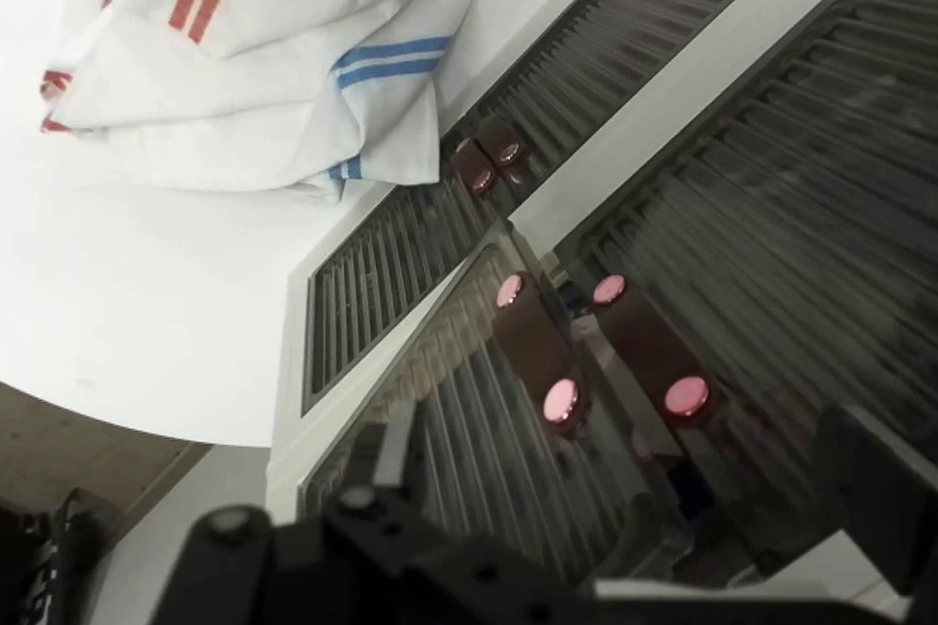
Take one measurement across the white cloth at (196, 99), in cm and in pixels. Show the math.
True span ≈ 28.9 cm
Endpoints: (46, 99), (436, 99)
Span in pixels = 436 - 46 = 390 px
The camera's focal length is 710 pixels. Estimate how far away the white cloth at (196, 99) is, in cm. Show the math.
Depth = focal length × true span / span in pixels = 710 × 28.9 / 390 = 52.6 cm
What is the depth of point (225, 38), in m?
0.491
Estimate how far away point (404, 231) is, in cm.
52.6
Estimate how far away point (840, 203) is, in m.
0.244
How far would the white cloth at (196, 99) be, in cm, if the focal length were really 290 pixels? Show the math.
Depth = focal length × true span / span in pixels = 290 × 28.9 / 390 = 21.5 cm
